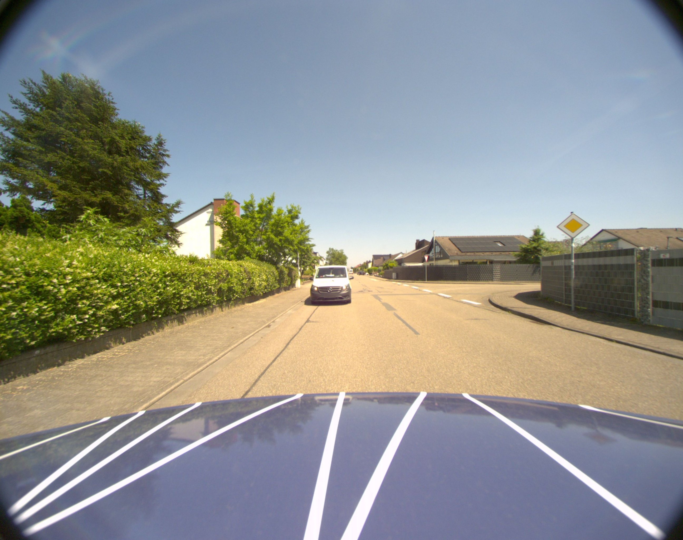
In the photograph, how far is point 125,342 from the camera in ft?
16.5

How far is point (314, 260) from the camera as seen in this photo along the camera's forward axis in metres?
33.7

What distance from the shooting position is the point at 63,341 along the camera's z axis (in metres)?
3.81

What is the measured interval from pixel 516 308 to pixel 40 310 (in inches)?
506

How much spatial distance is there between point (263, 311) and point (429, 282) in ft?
71.9

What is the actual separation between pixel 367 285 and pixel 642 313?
2047cm

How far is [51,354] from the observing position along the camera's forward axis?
3.83 metres

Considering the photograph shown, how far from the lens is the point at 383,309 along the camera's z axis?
33.1ft

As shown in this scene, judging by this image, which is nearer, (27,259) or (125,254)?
(27,259)

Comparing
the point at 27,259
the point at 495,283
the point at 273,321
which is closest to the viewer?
the point at 27,259

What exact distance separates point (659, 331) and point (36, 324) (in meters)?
12.1

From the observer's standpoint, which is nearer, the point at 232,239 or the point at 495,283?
the point at 232,239

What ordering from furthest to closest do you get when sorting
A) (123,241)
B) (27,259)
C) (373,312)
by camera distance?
1. (373,312)
2. (123,241)
3. (27,259)

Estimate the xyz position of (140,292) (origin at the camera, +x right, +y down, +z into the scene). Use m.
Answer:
(-4.26, 0.42, 5.06)

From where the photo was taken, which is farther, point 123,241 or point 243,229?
point 243,229

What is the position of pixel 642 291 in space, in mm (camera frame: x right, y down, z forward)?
(7544, 470, 6029)

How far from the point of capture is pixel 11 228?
4860 millimetres

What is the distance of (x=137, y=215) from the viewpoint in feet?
44.9

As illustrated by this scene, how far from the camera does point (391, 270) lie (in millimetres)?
40698

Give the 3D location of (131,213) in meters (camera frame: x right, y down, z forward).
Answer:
(-11.85, -3.28, 13.46)

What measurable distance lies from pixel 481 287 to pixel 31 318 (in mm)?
23431

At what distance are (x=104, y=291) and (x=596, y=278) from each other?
494 inches

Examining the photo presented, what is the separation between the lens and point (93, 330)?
13.9 ft
